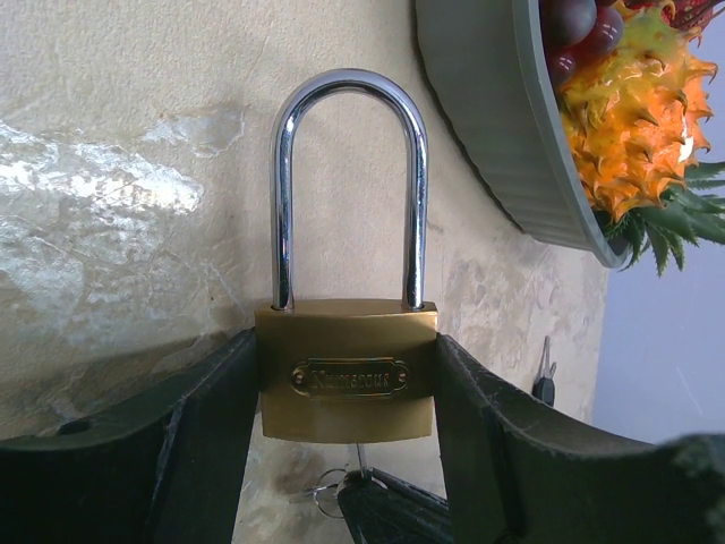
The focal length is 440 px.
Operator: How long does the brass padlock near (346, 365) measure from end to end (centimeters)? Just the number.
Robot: 11.4
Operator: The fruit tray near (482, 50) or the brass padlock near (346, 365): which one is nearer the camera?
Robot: brass padlock
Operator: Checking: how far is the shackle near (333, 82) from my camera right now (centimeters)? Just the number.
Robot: 12.2
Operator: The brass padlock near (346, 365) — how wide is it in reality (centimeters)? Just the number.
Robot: 4.5
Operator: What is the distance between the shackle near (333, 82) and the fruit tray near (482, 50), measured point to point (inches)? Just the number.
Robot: 3.3
